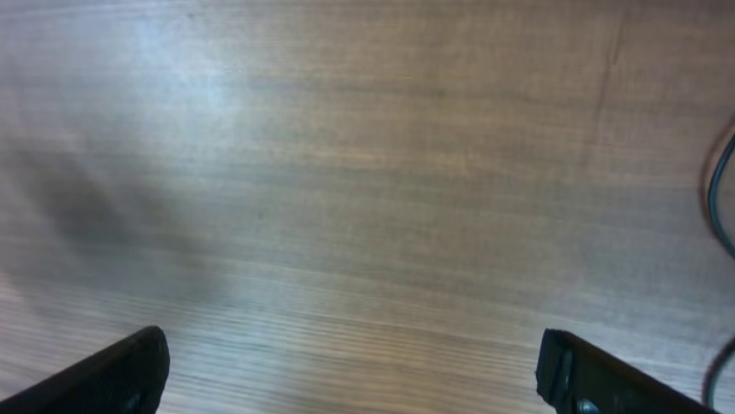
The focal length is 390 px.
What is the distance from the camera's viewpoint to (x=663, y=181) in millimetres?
246

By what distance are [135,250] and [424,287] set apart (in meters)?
0.242

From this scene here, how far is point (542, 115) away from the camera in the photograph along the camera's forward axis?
0.249 m

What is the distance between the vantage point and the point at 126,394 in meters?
0.077

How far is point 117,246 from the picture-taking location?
32.9cm

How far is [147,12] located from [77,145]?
12.5cm

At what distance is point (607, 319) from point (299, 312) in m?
0.224

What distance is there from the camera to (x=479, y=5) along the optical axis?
0.241 metres

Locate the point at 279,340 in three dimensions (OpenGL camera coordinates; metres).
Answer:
(-0.073, -0.111, -0.323)

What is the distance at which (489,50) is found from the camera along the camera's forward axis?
24.6cm

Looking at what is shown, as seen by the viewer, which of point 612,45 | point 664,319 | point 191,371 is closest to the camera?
point 612,45

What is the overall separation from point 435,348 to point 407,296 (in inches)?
1.84

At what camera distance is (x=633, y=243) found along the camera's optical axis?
258 mm

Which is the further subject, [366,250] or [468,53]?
[366,250]

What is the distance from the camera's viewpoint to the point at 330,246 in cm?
29.5

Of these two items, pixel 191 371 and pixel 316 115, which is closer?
pixel 316 115

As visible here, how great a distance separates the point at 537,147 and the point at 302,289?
7.81 inches

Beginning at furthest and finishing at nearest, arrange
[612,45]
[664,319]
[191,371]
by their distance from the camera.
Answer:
[191,371] → [664,319] → [612,45]

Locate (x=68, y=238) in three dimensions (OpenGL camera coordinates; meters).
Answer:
(-0.263, -0.028, -0.336)

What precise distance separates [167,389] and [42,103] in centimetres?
27.0

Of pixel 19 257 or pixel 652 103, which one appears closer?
pixel 652 103

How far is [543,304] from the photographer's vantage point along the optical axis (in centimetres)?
27.7

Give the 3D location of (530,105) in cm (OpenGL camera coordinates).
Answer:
(10.3, 6.4, -24.9)
